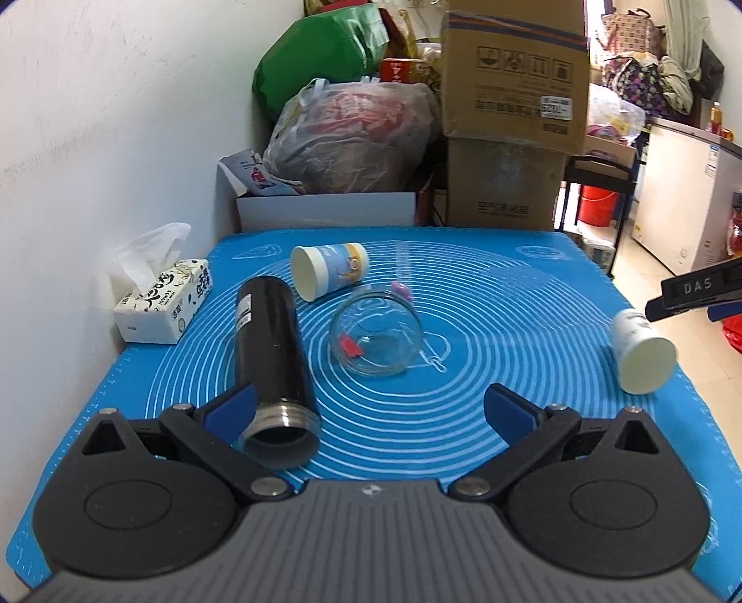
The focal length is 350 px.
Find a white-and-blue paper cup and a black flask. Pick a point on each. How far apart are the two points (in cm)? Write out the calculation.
White-and-blue paper cup: at (328, 269), depth ~ 40.7 cm
Black flask: at (270, 338), depth ~ 27.3 cm
Offset in the image plane ~ 7.6 cm
Depth offset = 40.7 - 27.3 = 13.4 cm
Distance = sqrt(offset in the image plane**2 + depth offset**2) = sqrt(7.6**2 + 13.4**2) = 15.4 cm
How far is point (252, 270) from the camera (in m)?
0.514
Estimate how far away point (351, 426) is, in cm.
27.0
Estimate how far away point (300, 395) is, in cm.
23.2
